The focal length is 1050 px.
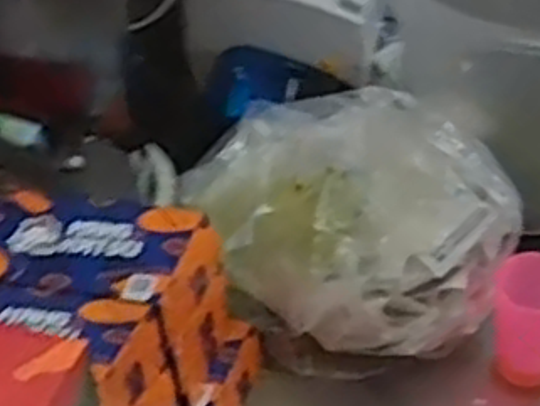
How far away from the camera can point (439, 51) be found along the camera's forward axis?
1113 mm

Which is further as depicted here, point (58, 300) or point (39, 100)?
point (39, 100)

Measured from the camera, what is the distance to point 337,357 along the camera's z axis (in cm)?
102.3

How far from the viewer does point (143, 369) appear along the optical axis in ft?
2.55

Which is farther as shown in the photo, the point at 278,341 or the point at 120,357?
the point at 278,341

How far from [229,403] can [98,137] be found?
13.40 inches

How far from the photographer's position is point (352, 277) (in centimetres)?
96.8

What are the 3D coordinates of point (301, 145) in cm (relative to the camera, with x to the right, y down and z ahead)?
(3.3, -5.8, 107.9)

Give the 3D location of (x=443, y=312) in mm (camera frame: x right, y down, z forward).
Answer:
(164, 104, 985)

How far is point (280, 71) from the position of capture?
126.3 centimetres

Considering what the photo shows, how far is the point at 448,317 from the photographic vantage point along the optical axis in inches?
39.03

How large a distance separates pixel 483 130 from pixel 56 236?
498mm

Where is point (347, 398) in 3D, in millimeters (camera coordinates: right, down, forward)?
(77, 194, 1037)

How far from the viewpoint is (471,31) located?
107.5 centimetres

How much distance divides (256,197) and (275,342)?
0.462ft

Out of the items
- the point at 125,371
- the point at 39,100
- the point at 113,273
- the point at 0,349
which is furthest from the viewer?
the point at 39,100

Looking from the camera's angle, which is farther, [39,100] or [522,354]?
[39,100]

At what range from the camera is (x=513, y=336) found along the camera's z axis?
3.207ft

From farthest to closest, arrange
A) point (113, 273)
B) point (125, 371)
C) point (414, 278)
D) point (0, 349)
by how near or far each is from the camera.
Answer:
point (414, 278) > point (113, 273) > point (125, 371) > point (0, 349)

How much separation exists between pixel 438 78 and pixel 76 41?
1.267 ft

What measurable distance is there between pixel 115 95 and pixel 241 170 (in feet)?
0.68

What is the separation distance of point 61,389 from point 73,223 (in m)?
0.28

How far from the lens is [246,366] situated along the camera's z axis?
0.98m
